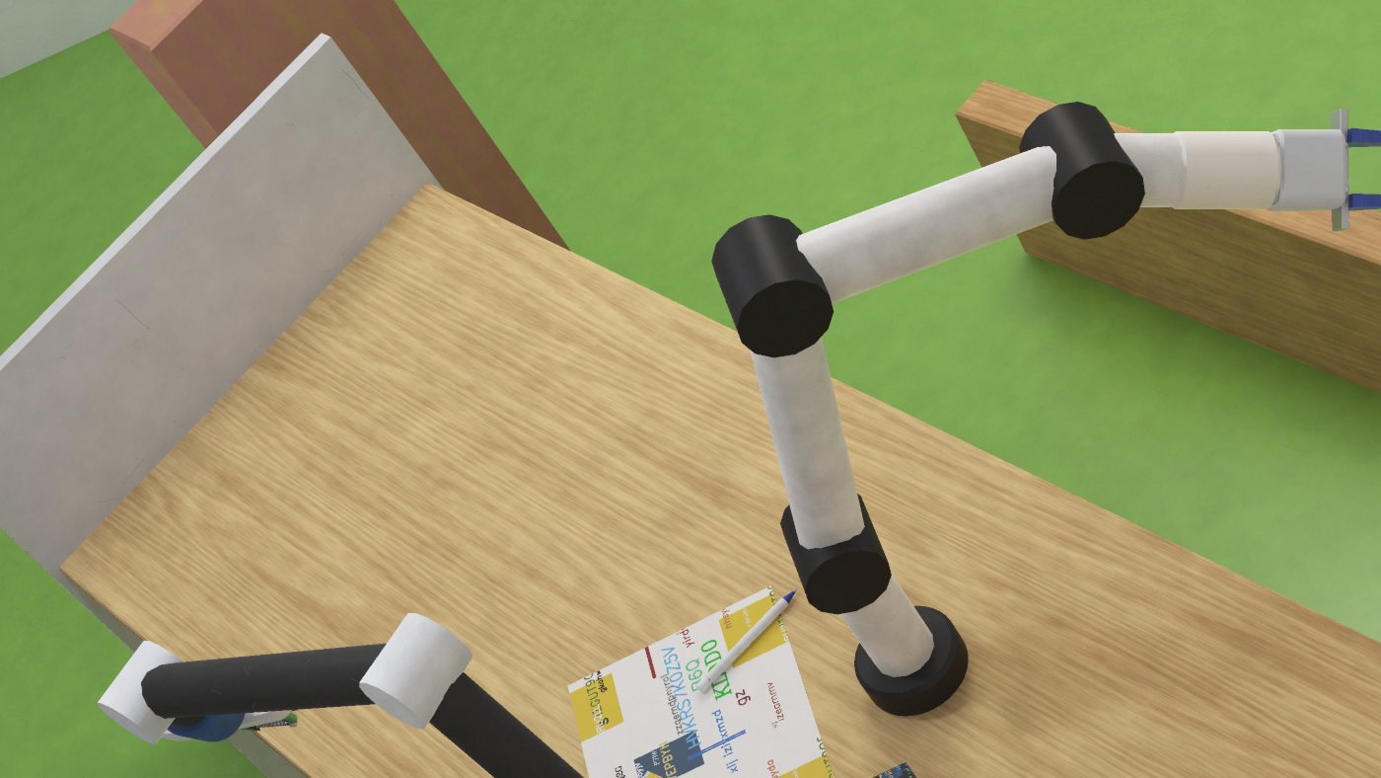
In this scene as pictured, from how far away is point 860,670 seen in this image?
211.0cm

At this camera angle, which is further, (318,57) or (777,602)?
(318,57)

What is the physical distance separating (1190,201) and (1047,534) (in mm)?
415

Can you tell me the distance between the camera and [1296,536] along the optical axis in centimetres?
321.1

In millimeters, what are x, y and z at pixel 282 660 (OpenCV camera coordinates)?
(-307, 204, 1851)

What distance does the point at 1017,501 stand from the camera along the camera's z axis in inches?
86.51

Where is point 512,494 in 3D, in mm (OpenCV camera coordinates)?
(-180, 106, 2489)

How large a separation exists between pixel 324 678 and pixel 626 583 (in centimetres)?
57.4

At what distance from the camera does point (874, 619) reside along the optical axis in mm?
2028

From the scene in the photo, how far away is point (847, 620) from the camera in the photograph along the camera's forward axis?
203.9 cm

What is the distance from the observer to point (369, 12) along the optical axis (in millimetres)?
3048

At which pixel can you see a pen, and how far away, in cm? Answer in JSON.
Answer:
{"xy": [745, 642], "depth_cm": 222.1}

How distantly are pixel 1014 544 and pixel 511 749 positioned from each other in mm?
574

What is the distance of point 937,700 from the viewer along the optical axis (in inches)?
82.07

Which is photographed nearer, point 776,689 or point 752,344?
point 752,344

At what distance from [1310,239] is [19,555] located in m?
2.395

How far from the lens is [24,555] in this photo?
14.306 ft

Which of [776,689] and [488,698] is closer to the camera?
[488,698]
